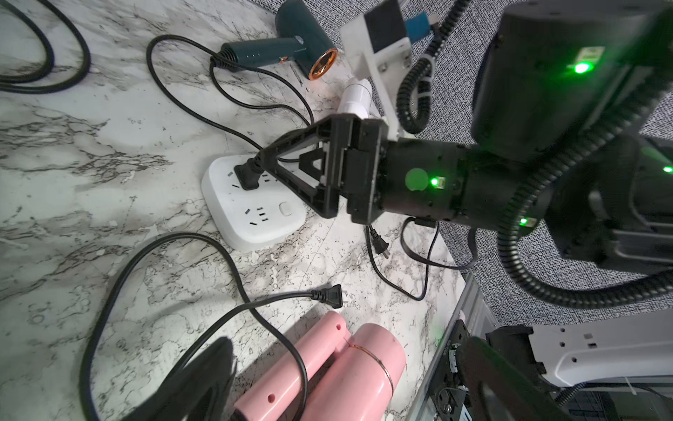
<question>how far away is the spot at pixel 301,95 from the camera in this shot
A) 43 cm
B) 87 cm</question>
<answer>A) 43 cm</answer>
<question>how far away is the spot at pixel 546,21 from the camera in this shot
A) 20 cm
B) 6 cm
C) 8 cm
D) 13 cm</question>
<answer>C) 8 cm</answer>
<question>how far away is the spot at pixel 212,194 from the camera in this shot
A) 23 cm
B) 11 cm</question>
<answer>A) 23 cm</answer>
<question>how far away is the spot at pixel 360,172 from the camera in this shot
A) 14 cm
B) 8 cm
C) 4 cm
D) 27 cm</question>
<answer>A) 14 cm</answer>
<question>how far away is the spot at pixel 425,111 from the camera in this shot
A) 28 cm
B) 47 cm
C) 16 cm</question>
<answer>C) 16 cm</answer>
<question>how far away is the spot at pixel 303,265 from the camera in this shot
A) 6 cm
B) 14 cm
C) 30 cm
D) 3 cm</question>
<answer>C) 30 cm</answer>
<question>Based on this photo, what's the distance between the spot at pixel 425,111 and the spot at pixel 212,194?
A) 43 cm
B) 20 cm
C) 90 cm
D) 10 cm</question>
<answer>B) 20 cm</answer>
